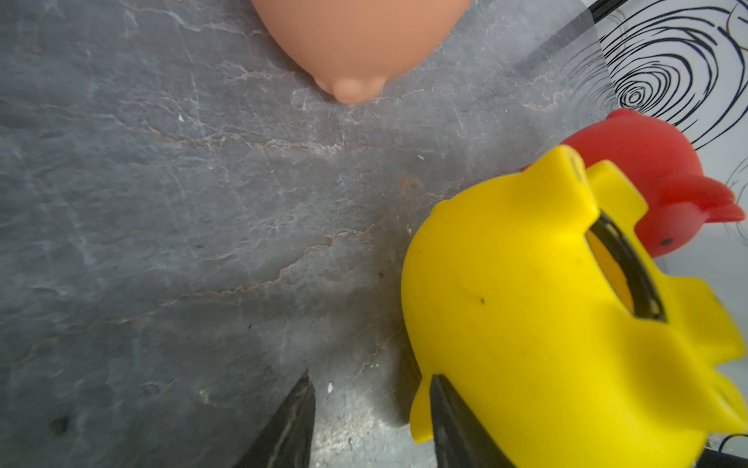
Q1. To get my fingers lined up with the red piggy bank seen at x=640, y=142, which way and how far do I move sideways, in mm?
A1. Right by 194 millimeters.

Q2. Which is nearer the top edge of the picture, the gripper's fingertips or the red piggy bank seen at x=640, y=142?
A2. The red piggy bank seen at x=640, y=142.

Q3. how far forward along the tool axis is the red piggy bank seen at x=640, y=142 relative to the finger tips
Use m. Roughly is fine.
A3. 0.14 meters.

